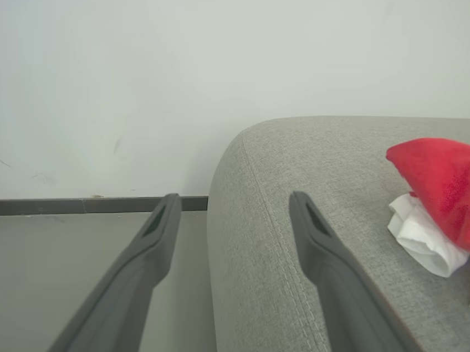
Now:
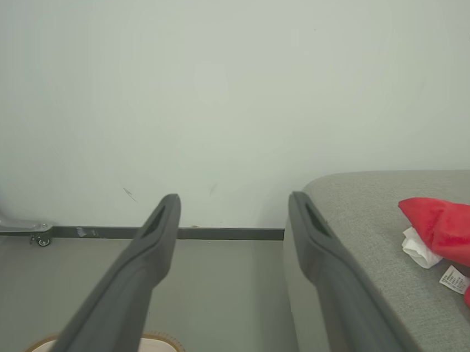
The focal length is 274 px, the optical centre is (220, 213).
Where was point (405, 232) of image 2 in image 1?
[394, 205]
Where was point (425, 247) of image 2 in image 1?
[440, 236]
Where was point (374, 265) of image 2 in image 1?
hidden
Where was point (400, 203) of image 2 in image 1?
[392, 152]
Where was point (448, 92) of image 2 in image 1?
[415, 18]
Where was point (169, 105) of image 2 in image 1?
[30, 10]
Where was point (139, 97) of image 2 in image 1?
out of view
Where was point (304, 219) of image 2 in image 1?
on the gripper
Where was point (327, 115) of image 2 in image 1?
[265, 40]
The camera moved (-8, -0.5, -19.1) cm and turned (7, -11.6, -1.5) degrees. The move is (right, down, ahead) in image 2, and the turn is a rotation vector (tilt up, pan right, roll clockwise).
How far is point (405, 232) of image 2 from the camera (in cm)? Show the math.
In image 1: (394, 205)
Lens distortion: small
Corrected for the turn = (394, 205) rotated by (-7, 11.6, 1.5) degrees = (486, 246)
Parallax in x = 486 − 405 = 81 px
Pixels from centre = 486 − 220 = 266 px
Depth = (focal length × move right − pixels from centre × move ahead) / parallax = (274 × (-8) − 266 × (-19.1)) / 81 = (-2192 − (-5080.6)) / 81 = 2888.6 / 81 = 35.7 cm
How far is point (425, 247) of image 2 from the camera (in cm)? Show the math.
In image 1: (440, 236)
Lens distortion: too large to triangulate
Estimated depth ≈ 32.4 cm
